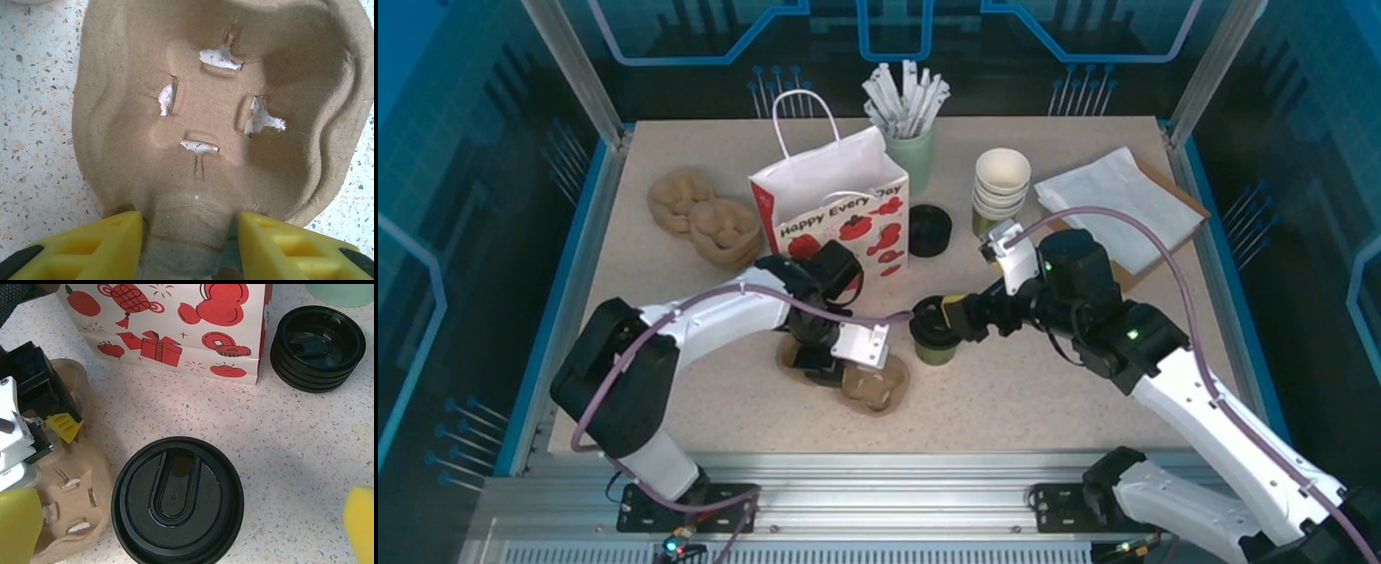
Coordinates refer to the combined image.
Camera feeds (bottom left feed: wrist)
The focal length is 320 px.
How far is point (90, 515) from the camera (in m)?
0.317
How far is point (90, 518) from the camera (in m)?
0.316
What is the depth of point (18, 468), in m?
0.198
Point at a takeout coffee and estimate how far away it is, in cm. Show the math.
Location: (178, 503)
Edge pixels: (112, 505), (244, 505)
Apparent size = 244 - 112 = 132 px
True size ≈ 8.6 cm
Distance from the camera = focal length × true size / apparent size = 320 × 8.6 / 132 = 20.8 cm
